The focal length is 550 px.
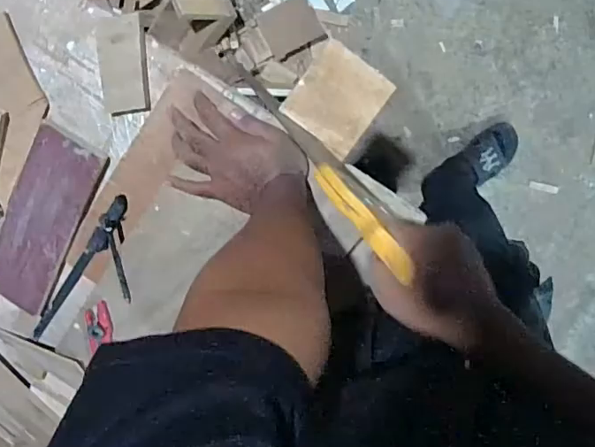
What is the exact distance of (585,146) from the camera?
1.35 meters

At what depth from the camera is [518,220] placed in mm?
1457

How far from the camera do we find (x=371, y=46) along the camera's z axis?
1.27 metres

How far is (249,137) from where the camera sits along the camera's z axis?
0.57 metres

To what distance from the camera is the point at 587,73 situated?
4.161ft

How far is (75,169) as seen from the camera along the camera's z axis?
0.63 meters

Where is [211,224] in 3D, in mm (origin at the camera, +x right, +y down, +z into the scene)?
(-102, 1, 643)

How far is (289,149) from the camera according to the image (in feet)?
1.91

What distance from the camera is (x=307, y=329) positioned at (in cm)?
31.2

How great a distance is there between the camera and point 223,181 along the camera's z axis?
1.947 ft

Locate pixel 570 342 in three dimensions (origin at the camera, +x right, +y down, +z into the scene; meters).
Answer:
(0.915, 0.433, 1.660)

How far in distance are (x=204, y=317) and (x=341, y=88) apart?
0.36m

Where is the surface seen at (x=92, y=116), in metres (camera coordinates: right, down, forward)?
(-0.251, -0.125, 0.624)
